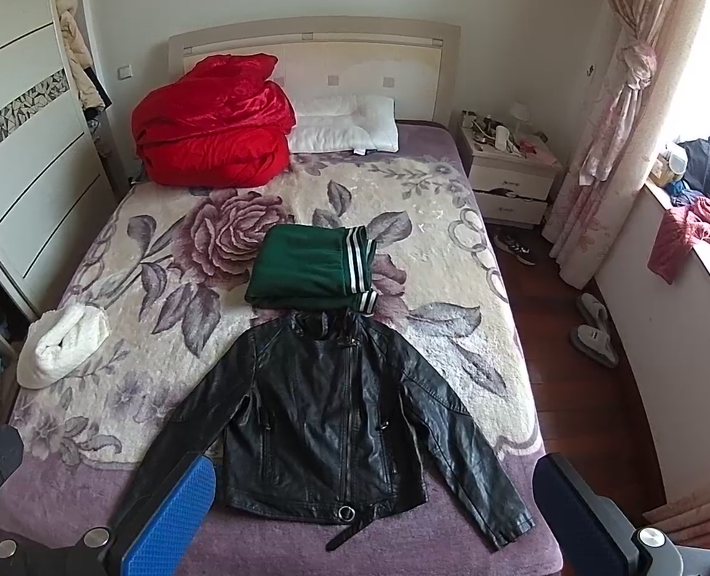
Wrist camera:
I'm wondering how far the surface at (451, 131) is from the surface at (582, 355). About 1095 millimetres.
Find the distance between the surface at (584, 388) and the camera. About 1096 millimetres.
Not the pixel distance, the real one: how far is the surface at (682, 399) from the surface at (584, 388)? About 366 millimetres.
Need depth of the surface at (682, 399) from the camera. About 829 millimetres.
Which is nearest the camera out of the surface at (93, 194) and the surface at (171, 222)? The surface at (171, 222).
